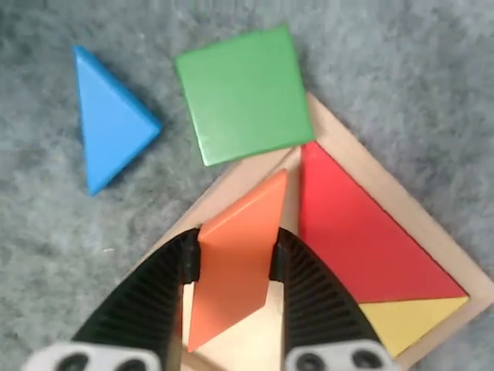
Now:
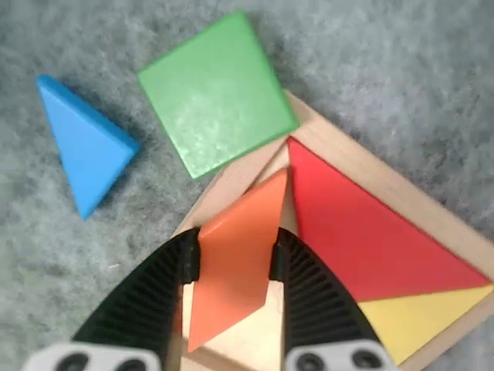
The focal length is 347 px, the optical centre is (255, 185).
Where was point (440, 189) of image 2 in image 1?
[429, 202]
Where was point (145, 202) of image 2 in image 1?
[154, 186]
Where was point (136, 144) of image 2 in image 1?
[159, 125]
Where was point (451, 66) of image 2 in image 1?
[448, 91]
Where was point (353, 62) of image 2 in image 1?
[366, 77]
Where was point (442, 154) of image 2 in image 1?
[433, 170]
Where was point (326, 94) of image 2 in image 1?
[340, 102]
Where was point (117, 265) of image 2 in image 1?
[112, 249]
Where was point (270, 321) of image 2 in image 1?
[259, 321]
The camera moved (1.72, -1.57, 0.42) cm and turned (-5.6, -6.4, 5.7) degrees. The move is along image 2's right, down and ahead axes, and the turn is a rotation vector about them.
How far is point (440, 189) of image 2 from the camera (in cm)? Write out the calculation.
In image 1: (429, 202)
Lens distortion: small
With the camera's turn undone = (429, 202) rotated by (5.6, 6.4, -5.7) degrees = (480, 147)
Disparity in y = 147 − 189 = -42 px
Pixels from centre = 147 − 185 = -38 px
Depth = (focal length × move down − pixels from centre × move ahead) ÷ disparity = (347 × (-1.57) − (-38) × 0.42) ÷ (-42) = (-544.79 − (-15.96)) ÷ (-42) = -528.83 ÷ (-42) = 12.6 cm
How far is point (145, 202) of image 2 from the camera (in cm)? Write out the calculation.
In image 1: (154, 186)
Lens distortion: small
With the camera's turn undone = (154, 186) rotated by (5.6, 6.4, -5.7) degrees = (194, 160)
Disparity in x = 194 − 145 = 49 px
Pixels from centre = 194 − 255 = -61 px
Depth = (focal length × move right − pixels from centre × move ahead) ÷ disparity = (347 × 1.72 − (-61) × 0.42) ÷ 49 = (596.84 − (-25.62)) ÷ 49 = 622.46 ÷ 49 = 12.7 cm
